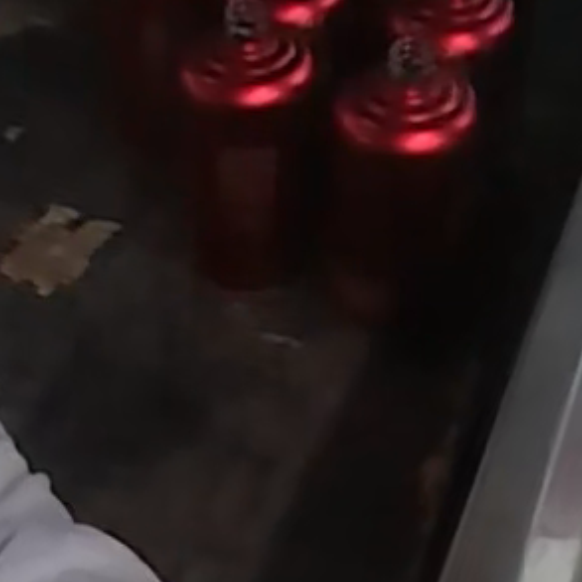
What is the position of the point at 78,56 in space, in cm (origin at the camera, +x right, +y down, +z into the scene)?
(-15.8, -17.5, 89.0)

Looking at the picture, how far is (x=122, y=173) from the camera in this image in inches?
32.77

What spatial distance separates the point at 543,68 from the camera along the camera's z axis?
975 millimetres

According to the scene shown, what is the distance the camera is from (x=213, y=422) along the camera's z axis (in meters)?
0.698

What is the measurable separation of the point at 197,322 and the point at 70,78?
26.4cm

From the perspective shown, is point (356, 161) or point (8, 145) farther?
point (8, 145)

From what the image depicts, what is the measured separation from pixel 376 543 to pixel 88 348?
0.231 m

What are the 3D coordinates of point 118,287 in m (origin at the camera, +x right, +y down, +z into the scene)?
(-0.113, -0.003, 0.781)

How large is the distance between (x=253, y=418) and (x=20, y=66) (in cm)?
40.1

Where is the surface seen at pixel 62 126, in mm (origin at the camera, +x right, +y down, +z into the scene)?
(-172, -124, 900)

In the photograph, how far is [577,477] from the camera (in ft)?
1.516

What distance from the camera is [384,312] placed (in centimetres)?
72.7

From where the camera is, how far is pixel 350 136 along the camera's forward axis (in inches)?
25.69

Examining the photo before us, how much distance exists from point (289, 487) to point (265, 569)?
0.182 ft

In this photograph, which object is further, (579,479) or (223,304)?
(223,304)

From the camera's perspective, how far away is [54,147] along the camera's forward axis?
2.904ft

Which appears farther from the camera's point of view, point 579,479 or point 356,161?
point 356,161

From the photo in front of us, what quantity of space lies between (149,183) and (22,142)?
162mm

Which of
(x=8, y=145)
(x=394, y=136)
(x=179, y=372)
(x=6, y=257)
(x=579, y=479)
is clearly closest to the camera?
(x=579, y=479)

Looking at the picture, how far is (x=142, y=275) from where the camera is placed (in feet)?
2.546

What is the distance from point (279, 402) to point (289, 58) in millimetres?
200

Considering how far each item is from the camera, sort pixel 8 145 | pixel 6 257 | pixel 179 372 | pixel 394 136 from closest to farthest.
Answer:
1. pixel 394 136
2. pixel 179 372
3. pixel 6 257
4. pixel 8 145

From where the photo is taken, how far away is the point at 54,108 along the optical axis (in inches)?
35.92
